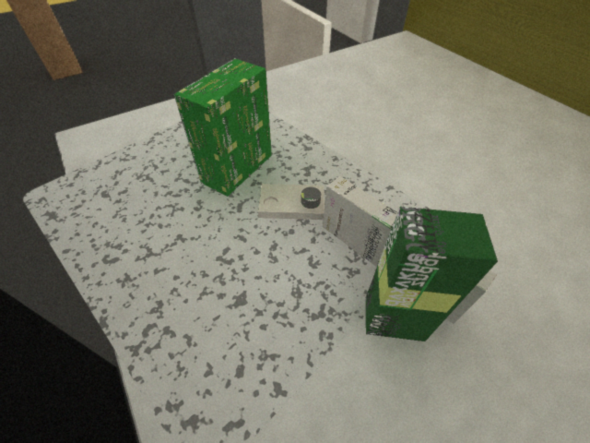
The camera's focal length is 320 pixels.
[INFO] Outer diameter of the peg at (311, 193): 0.026 meters
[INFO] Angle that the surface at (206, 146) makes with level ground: 90 deg
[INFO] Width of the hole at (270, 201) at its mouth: 0.019 meters
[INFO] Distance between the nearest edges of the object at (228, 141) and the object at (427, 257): 0.227 meters
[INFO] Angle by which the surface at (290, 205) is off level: 0 deg
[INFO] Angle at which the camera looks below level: 51 deg
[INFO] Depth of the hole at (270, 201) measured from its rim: 0.005 meters
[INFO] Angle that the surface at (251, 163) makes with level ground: 90 deg
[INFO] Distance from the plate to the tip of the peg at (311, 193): 0.014 meters
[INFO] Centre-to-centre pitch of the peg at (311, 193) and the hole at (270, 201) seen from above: 0.052 meters
